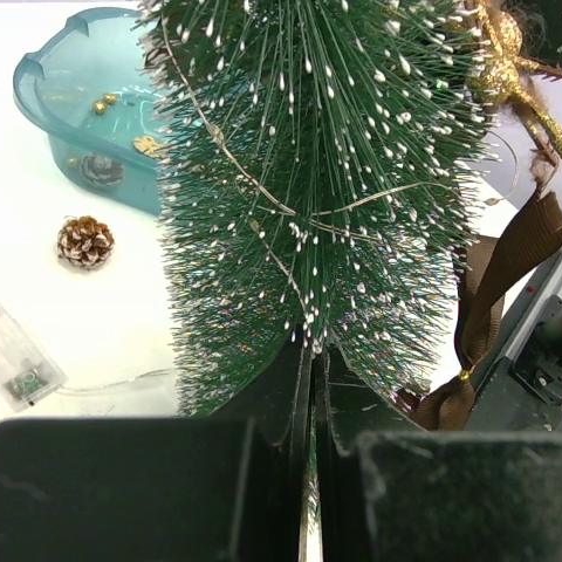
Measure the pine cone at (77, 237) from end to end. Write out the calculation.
True size ≈ 4.3 cm
Opposite edges: (61, 228), (108, 256)
Apparent size = sqrt((108 - 61)^2 + (256 - 228)^2) = 55 px
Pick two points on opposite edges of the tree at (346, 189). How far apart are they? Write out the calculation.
True size ≈ 8.8 cm
Opposite edges: (164, 207), (472, 177)
Apparent size = sqrt((472 - 164)^2 + (207 - 177)^2) = 309 px
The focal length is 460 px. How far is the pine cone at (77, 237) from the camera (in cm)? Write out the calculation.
Distance = focal length * true size / apparent size = 460 * 4.3 / 55 = 36.0 cm
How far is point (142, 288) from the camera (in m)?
0.405
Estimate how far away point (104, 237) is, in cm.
38.5
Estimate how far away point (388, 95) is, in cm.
11.2
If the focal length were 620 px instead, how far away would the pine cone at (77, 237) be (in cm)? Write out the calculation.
Distance = focal length * true size / apparent size = 620 * 4.3 / 55 = 48.5 cm
